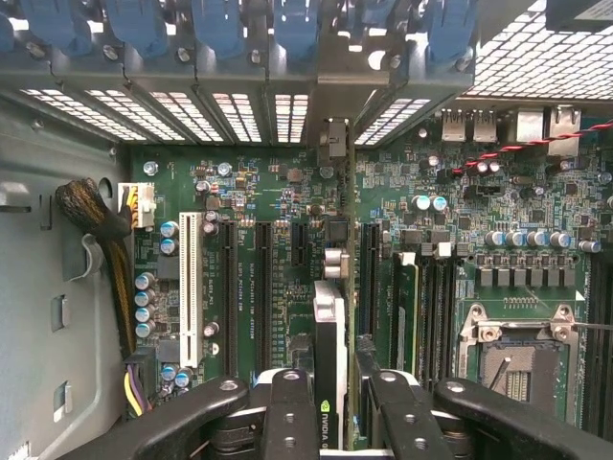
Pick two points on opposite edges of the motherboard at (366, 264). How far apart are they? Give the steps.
Real size ≈ 27.4 cm
Endpoints: (134, 252), (589, 276)
Apparent size = sqrt((589 - 134)^2 + (276 - 252)^2) = 456 px
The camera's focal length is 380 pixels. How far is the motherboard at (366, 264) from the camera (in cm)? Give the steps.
Distance from the camera = focal length * real size / apparent size = 380 * 27.4 / 456 = 22.8 cm
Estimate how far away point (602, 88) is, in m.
0.169
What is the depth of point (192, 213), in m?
0.205
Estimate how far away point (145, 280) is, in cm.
21.3
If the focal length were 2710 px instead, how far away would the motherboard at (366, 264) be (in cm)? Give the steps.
Distance from the camera = focal length * real size / apparent size = 2710 * 27.4 / 456 = 162.8 cm
